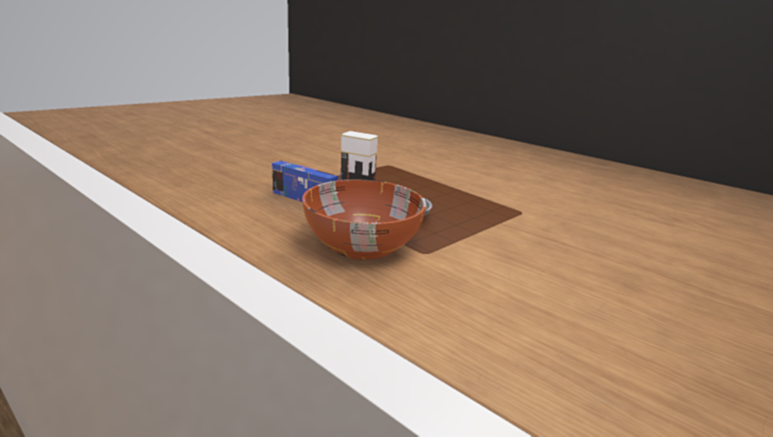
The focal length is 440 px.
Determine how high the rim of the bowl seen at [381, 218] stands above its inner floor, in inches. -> about 2.7 inches
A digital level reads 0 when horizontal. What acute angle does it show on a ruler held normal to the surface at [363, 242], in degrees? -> about 23 degrees
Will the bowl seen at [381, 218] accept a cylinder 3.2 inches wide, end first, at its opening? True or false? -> true
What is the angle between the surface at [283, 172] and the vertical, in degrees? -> about 0 degrees
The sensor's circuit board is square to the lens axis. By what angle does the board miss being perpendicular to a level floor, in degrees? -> about 23 degrees
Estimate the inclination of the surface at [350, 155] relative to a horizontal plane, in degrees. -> about 90 degrees
